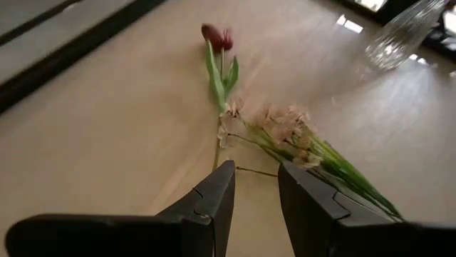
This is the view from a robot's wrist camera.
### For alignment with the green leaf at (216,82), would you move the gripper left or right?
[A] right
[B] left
[B]

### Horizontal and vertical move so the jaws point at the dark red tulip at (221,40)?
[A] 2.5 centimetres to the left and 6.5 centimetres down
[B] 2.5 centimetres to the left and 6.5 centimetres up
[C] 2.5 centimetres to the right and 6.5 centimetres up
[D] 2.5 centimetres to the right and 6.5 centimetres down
[B]

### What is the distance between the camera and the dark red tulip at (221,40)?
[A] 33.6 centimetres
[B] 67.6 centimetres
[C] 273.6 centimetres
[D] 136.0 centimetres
[A]

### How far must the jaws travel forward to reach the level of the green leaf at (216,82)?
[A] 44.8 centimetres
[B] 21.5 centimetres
[B]

